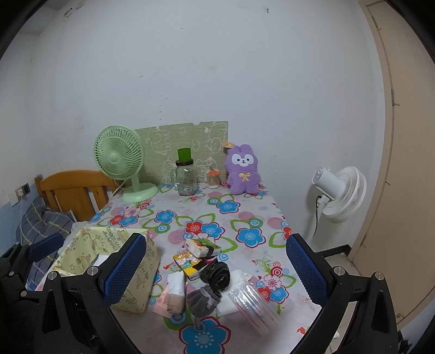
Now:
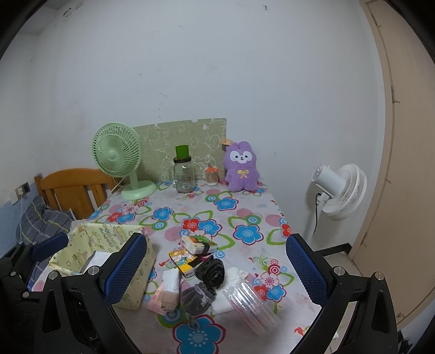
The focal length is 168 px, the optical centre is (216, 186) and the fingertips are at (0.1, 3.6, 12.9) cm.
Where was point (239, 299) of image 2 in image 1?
[244, 301]
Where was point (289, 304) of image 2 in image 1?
[291, 305]
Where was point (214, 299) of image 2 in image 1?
[220, 301]
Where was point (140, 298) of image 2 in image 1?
[145, 301]
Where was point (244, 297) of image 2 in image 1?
[249, 299]
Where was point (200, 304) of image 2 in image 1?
[206, 306]
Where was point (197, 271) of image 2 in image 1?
[202, 274]
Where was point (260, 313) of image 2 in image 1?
[264, 313]
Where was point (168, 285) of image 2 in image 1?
[174, 288]
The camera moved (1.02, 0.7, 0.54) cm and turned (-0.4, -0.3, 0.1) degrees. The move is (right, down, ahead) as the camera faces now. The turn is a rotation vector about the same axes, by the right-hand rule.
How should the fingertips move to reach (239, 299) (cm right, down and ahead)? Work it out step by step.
In image 1: (244, 301)
Lens distortion: too large to triangulate
Depth ≈ 22.3 cm
Right of the camera ≈ 3.8 cm
Down from the camera ≈ 18.1 cm
Offset = (right, down, depth) − fingertips = (3.8, 18.1, 22.3) − (0.1, 3.6, 12.9) = (3.7, 14.5, 9.4) cm
Is that point where the fingertips would close? no
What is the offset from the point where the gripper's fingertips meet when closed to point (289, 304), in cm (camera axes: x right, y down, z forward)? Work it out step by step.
In image 1: (291, 305)
Lens distortion: too large to triangulate
Depth ≈ 22.9 cm
Right of the camera ≈ 13.4 cm
Down from the camera ≈ 21.6 cm
Offset = (right, down, depth) − fingertips = (13.4, 21.6, 22.9) − (0.1, 3.6, 12.9) = (13.3, 18.0, 10.0) cm
Is that point where the fingertips would close? no
